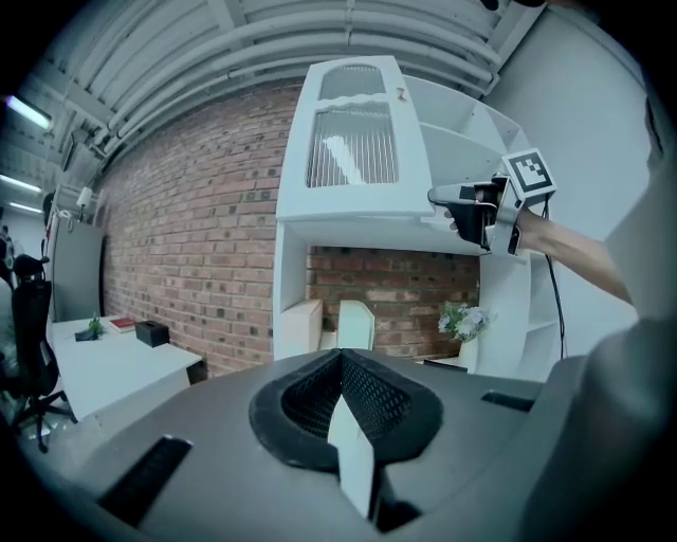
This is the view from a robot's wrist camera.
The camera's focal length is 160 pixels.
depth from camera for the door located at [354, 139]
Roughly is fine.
Around 0.31 m.

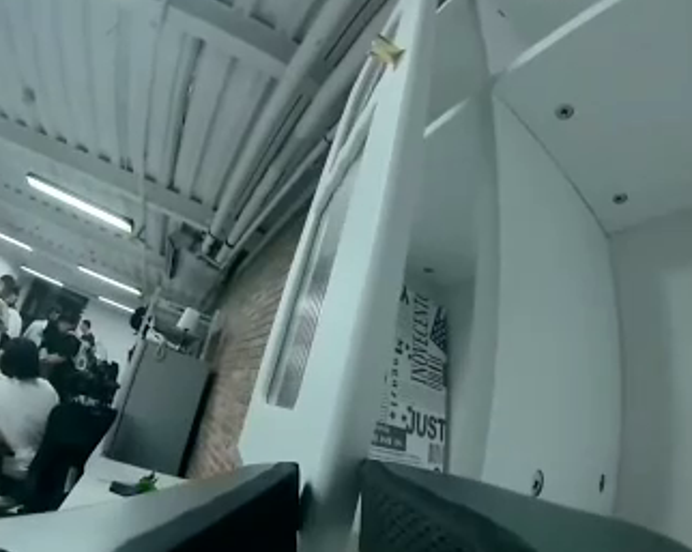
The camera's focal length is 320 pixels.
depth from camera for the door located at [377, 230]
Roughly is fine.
Around 0.13 m.

